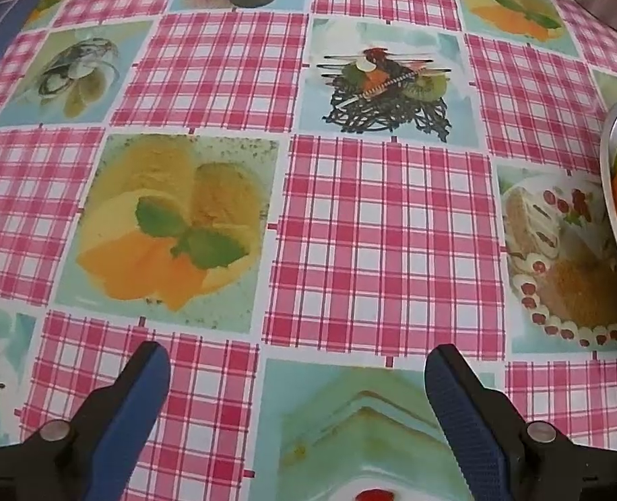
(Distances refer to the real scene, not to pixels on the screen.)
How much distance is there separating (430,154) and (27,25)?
39.7cm

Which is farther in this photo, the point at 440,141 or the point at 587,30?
the point at 587,30

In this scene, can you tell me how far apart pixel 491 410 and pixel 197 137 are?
0.711 ft

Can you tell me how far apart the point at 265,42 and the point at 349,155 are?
0.118 metres

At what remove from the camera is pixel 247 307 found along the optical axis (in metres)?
0.197

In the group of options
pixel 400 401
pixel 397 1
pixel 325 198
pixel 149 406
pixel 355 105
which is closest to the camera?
pixel 149 406

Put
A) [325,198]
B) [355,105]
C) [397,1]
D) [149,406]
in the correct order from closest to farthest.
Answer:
1. [149,406]
2. [325,198]
3. [355,105]
4. [397,1]

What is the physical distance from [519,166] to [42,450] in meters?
0.267

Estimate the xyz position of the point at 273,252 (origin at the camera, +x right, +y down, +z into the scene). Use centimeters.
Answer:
(-1.8, 0.1, 20.9)

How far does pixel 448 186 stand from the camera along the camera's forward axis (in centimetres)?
22.5

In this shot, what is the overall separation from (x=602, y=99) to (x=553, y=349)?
22.0 centimetres

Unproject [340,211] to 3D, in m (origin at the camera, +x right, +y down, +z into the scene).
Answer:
(0.017, -0.020, 0.219)

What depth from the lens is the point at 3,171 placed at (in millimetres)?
230

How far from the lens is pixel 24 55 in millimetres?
279

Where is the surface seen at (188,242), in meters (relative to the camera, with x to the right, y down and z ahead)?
(-0.063, -0.004, 0.211)

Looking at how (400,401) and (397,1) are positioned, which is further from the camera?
(397,1)

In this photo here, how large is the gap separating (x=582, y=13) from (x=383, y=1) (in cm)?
23.1

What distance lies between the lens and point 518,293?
0.658ft

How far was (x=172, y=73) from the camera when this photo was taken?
26.1 centimetres

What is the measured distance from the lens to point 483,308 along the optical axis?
7.78 inches

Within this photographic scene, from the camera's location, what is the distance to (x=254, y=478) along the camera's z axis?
164mm

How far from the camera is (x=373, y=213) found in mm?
218
